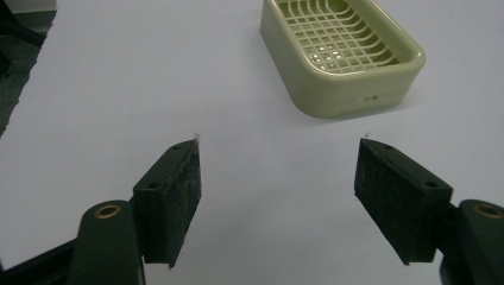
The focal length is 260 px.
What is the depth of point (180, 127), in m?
0.17
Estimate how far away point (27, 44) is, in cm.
125.9
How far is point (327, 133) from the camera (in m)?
0.17
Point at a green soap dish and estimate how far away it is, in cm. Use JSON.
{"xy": [341, 54], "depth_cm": 18.8}
